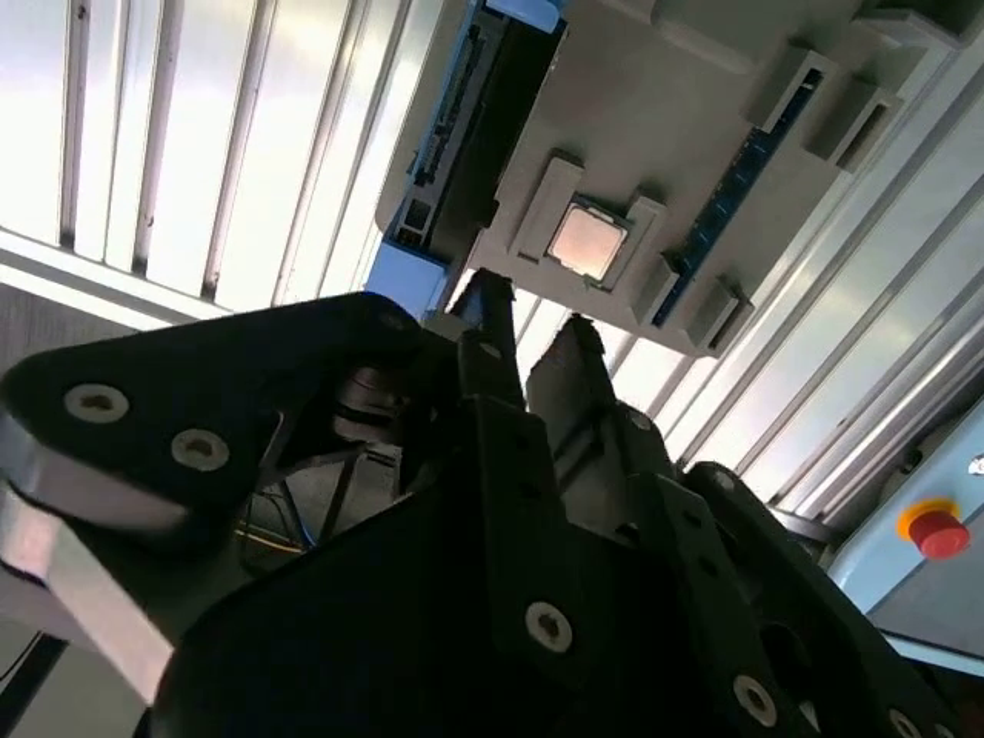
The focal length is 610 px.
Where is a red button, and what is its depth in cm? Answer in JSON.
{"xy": [941, 537], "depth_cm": 36.6}
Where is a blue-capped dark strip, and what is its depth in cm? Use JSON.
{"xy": [754, 157], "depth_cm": 28.4}
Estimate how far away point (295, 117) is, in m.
0.304
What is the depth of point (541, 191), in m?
0.302
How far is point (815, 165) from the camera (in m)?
0.301
